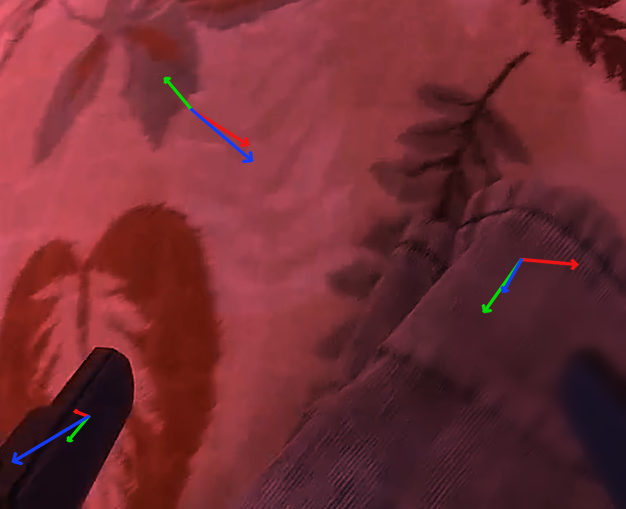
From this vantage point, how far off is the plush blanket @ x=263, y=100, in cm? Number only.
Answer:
21.2
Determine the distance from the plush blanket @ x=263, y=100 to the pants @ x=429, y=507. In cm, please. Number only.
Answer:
17.0
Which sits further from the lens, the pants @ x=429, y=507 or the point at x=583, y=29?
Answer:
point at x=583, y=29
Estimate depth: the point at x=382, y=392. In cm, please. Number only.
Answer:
12.9
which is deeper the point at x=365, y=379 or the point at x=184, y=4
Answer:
point at x=184, y=4
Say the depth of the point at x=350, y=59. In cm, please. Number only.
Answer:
21.3
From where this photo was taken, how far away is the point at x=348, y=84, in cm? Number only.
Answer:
20.8
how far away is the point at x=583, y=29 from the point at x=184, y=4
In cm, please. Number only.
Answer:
20.6
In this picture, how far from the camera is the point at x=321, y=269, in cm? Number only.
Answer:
18.2
